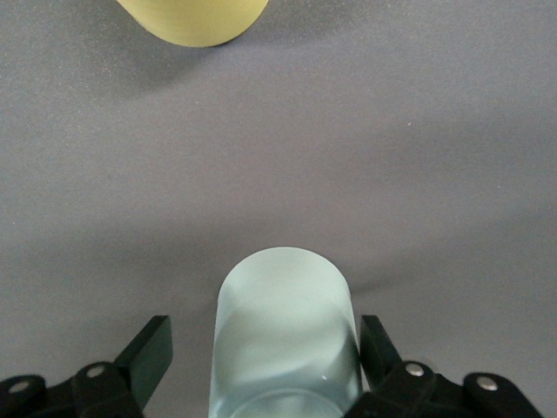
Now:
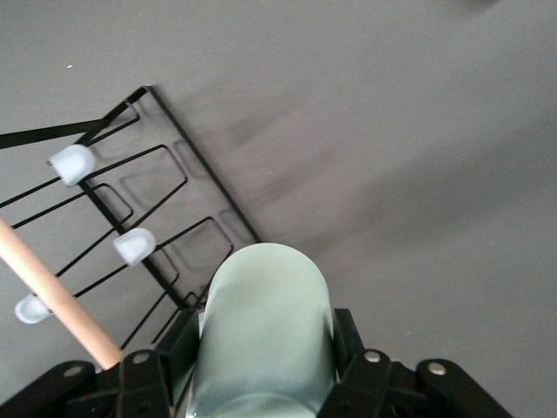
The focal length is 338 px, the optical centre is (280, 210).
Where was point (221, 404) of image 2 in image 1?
moved
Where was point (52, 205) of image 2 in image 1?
out of view
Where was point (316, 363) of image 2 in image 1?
moved
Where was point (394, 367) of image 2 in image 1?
on the gripper
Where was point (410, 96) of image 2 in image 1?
[5, 201]
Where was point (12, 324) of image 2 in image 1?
out of view
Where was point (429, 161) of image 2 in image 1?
[41, 312]
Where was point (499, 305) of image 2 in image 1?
out of view
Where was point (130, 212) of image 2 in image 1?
out of view
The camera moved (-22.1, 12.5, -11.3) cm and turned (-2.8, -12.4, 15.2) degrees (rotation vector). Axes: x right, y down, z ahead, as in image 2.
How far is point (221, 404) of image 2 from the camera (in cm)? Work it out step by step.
Match in image 1: it moved, so can't triangulate
Estimated depth ≈ 11.4 cm
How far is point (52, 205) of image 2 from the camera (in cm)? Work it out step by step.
Match in image 1: out of view, so can't triangulate
Estimated depth ≈ 38.2 cm
